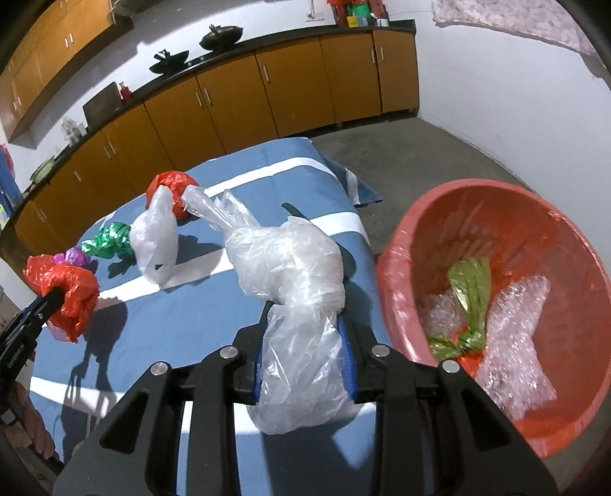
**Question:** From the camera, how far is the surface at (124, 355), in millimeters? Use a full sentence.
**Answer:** From the lens, the surface at (124, 355) is about 153 mm away.

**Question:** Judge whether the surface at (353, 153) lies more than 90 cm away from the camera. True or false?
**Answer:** True

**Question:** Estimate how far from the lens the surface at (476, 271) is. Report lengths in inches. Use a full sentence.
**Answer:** The surface at (476, 271) lies at roughly 9.5 in from the camera.

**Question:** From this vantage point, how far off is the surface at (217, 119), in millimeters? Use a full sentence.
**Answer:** From where the picture was taken, the surface at (217, 119) is about 1271 mm away.

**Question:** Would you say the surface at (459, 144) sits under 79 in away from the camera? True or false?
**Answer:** True

